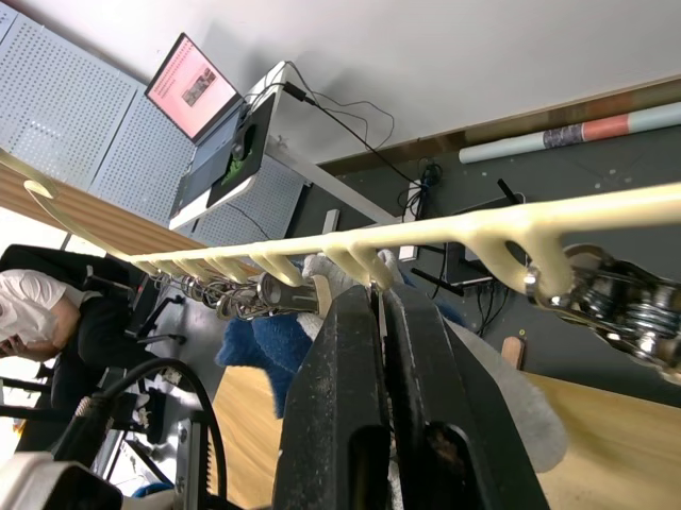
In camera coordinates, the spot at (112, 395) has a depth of 18.5 centimeters.
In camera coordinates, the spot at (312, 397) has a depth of 6.4 centimeters.
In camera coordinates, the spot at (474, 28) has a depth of 89.5 centimeters.
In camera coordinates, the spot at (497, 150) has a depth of 117.8 centimeters.
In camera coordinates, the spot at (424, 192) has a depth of 130.0 centimeters.
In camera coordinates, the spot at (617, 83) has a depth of 92.5 centimeters.
